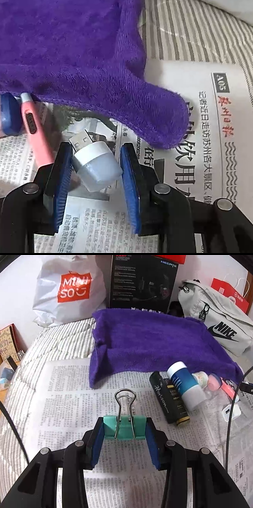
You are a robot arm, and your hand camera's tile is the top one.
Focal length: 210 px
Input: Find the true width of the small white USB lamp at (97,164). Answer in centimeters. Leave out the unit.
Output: 2.2
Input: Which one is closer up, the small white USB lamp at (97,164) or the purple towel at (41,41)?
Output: small white USB lamp
